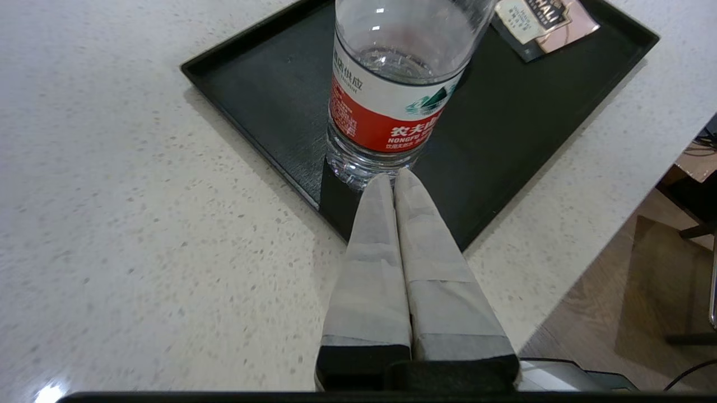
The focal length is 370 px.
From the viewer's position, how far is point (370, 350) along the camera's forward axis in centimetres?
6.9

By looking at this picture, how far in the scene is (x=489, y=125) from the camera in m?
0.293

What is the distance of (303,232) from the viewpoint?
251 millimetres

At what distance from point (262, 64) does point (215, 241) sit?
155 mm

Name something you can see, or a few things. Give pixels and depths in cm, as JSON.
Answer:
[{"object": "bottle", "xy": [392, 95], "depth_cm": 15.9}]

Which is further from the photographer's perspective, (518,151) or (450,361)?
(518,151)

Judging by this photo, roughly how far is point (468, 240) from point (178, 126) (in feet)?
0.763

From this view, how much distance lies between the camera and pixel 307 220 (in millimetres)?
255

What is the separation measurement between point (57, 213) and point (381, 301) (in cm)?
26.6

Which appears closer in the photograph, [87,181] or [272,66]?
[87,181]

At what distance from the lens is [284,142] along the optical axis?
27.1cm

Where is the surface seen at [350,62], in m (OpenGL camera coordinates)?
(-0.002, 0.064, -0.156)

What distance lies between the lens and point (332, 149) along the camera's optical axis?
0.233 m

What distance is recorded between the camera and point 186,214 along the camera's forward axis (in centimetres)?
24.9

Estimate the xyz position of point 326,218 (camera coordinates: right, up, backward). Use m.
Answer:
(-0.019, -0.006, -0.244)

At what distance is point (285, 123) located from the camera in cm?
27.8

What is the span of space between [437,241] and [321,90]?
0.233m
